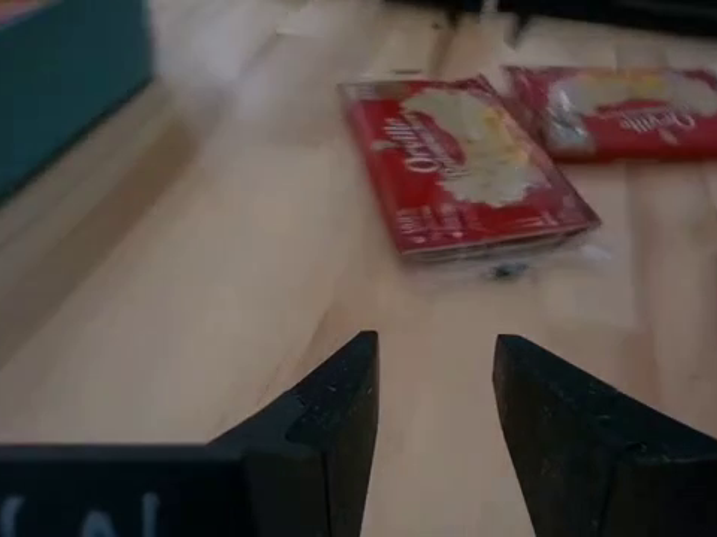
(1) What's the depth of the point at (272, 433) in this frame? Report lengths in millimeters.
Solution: The depth is 63 millimeters.
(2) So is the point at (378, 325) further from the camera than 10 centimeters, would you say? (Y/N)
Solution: Y
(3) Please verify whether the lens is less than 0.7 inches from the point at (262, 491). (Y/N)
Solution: N
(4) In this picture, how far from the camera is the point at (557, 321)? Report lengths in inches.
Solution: Roughly 8 inches from the viewpoint.
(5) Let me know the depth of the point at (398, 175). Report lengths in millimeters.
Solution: Maybe 252 millimeters.
